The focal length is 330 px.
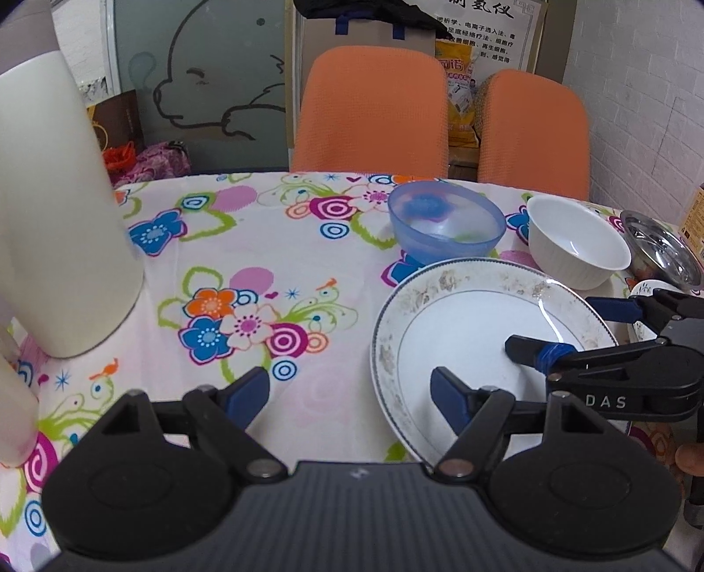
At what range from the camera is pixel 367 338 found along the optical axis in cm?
21.0

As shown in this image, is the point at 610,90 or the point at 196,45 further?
the point at 196,45

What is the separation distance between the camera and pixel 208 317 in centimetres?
21.2

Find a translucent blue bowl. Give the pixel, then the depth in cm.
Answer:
[444, 229], 29.0 cm

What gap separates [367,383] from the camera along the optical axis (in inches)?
7.35

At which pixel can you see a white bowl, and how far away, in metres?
(576, 242), 0.284 metres

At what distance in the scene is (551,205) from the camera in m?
0.280

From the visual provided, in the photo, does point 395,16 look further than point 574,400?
Yes

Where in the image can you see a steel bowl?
(660,251)

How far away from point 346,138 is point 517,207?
0.497m

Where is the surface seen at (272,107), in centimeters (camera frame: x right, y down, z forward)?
(-36.6, -74.4, 113.1)

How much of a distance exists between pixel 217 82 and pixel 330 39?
21.93 inches

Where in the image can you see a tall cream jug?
(57,220)

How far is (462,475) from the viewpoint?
2.24 inches

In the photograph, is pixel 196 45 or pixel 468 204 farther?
pixel 196 45

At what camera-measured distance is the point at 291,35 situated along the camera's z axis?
86.6cm

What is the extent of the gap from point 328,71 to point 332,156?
217mm

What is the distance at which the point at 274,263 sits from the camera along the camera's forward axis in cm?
25.7

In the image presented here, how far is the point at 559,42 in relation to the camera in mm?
820

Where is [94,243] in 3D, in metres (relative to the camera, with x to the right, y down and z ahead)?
(-0.180, -0.033, 0.162)

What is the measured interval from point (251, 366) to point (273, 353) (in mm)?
17
